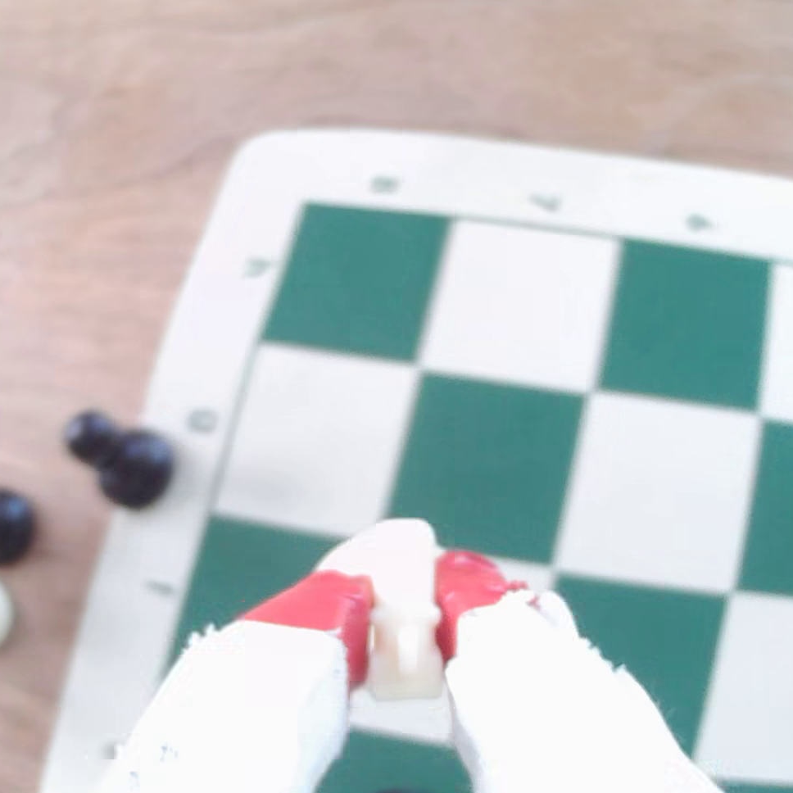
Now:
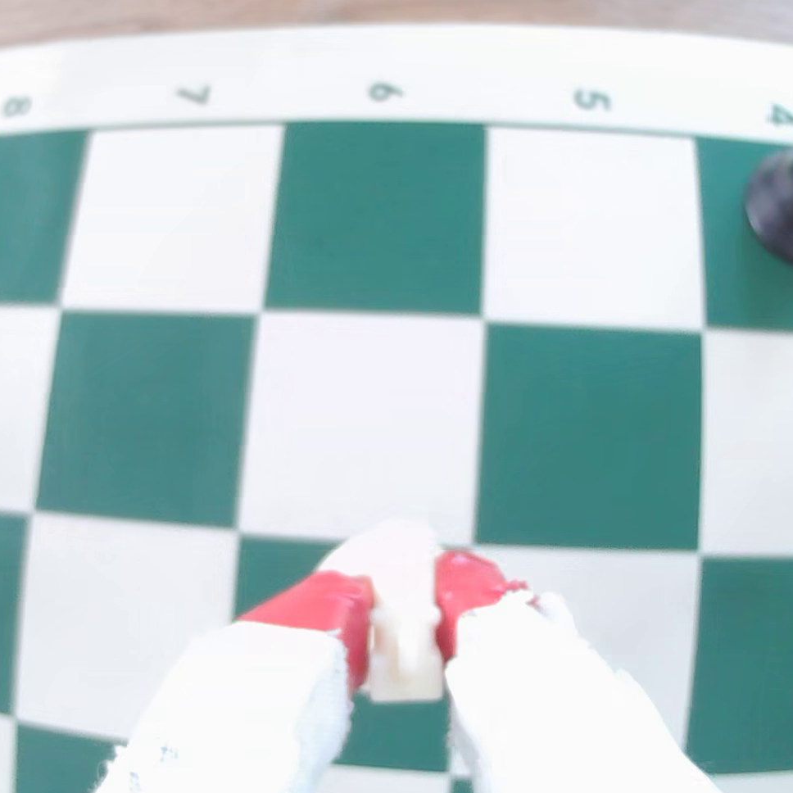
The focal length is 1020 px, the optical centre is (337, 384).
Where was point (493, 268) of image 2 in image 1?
[768, 376]
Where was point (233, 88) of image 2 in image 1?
[579, 202]
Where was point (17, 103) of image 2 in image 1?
[385, 182]
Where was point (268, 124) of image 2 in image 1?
[606, 237]
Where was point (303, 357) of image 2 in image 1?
[620, 431]
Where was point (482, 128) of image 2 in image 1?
[770, 264]
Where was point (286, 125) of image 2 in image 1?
[620, 240]
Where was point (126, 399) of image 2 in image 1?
[474, 449]
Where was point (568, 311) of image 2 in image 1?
out of view
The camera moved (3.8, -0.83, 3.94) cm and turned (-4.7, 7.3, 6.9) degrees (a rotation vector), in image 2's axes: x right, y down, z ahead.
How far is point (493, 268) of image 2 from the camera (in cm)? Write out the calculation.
Same point in image 1: (768, 376)
Lens distortion: too large to triangulate
Depth by eye ≈ 16.7 cm
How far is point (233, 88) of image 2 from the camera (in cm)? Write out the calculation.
Same point in image 1: (579, 202)
Lens distortion: too large to triangulate
Depth by eye ≈ 18.3 cm
